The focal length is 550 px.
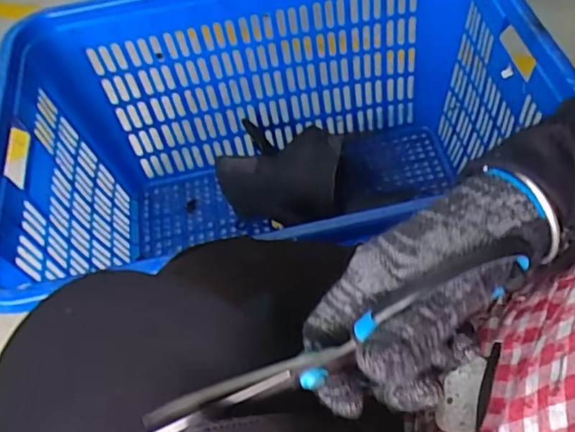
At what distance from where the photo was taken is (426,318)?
0.784 ft

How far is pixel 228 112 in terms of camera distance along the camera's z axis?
3.476ft

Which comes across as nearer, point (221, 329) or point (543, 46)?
point (221, 329)

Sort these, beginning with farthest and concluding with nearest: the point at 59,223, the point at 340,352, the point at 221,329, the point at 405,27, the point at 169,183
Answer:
the point at 169,183 → the point at 405,27 → the point at 59,223 → the point at 221,329 → the point at 340,352

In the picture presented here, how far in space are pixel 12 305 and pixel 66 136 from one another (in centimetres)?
42.3

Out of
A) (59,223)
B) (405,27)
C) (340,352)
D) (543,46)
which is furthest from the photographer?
(405,27)

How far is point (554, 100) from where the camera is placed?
68.6cm

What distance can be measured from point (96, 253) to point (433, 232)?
0.760 m

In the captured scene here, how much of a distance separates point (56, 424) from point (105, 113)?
0.792 meters

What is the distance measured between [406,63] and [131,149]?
54.7 centimetres

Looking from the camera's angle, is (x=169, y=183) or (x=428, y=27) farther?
(x=169, y=183)

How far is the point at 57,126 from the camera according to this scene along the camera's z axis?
904 millimetres

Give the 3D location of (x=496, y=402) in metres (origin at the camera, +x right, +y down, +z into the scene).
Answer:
(0.110, 0.098, 0.284)

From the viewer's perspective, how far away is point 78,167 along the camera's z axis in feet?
3.105

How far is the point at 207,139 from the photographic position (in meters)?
1.097

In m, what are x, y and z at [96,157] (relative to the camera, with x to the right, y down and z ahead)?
(-0.341, -0.104, 1.012)

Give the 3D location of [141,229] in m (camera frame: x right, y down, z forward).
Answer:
(-0.282, 0.026, 1.086)

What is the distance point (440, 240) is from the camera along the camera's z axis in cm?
26.1

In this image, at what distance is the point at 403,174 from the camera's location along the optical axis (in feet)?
3.486

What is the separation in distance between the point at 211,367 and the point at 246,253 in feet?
0.694

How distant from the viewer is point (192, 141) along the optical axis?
1098 mm

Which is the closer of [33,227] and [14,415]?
[14,415]

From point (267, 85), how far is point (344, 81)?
0.147 m
